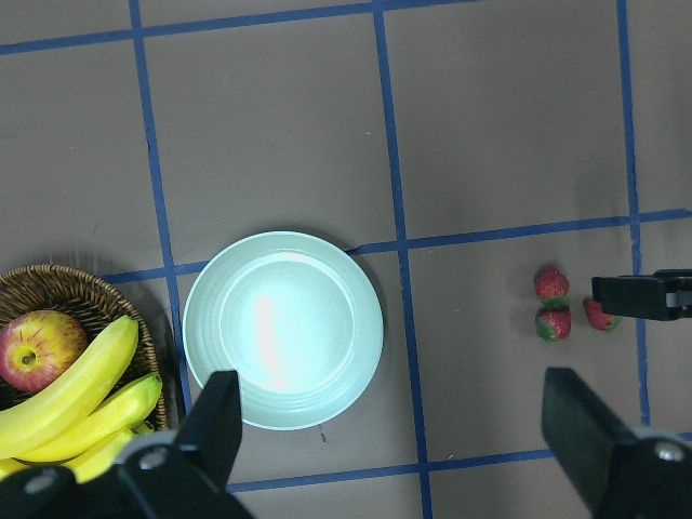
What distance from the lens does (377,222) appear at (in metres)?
0.514

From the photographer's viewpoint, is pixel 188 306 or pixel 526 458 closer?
pixel 188 306

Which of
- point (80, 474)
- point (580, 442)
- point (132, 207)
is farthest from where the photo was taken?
point (132, 207)

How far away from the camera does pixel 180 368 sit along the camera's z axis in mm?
523

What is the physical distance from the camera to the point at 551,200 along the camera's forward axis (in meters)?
0.515

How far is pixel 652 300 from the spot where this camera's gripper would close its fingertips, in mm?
272

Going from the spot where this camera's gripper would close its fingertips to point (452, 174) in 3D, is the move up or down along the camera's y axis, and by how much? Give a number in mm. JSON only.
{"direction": "up", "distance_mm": 123}

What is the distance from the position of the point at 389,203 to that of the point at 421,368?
17.4 centimetres

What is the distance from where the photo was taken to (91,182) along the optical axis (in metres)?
0.506

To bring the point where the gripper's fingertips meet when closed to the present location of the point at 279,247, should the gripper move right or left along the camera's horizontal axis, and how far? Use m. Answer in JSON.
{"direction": "left", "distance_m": 0.086}

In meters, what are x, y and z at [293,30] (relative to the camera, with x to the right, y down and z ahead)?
(-0.060, -0.223, 0.497)

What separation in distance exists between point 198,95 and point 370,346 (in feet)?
0.992

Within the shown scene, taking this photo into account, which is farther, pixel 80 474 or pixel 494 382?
pixel 494 382

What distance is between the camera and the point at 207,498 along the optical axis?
80 mm

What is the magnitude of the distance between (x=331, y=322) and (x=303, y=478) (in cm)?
17.2

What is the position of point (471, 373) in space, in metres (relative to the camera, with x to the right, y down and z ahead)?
(0.123, 0.121, 0.529)

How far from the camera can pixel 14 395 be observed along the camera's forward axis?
0.502 meters

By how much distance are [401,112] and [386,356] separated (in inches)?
9.77

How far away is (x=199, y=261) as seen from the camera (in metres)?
0.514

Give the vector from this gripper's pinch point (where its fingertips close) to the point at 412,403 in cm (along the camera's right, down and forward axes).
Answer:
(4.9, 11.5, 37.1)

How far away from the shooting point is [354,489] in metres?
0.537

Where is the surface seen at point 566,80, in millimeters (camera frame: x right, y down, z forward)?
(211, -177, 505)

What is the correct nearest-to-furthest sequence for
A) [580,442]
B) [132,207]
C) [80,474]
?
[580,442] < [80,474] < [132,207]

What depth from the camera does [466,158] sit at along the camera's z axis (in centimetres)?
51.0

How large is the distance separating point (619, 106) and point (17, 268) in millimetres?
630

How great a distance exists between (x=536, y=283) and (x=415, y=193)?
154mm

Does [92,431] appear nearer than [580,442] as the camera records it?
No
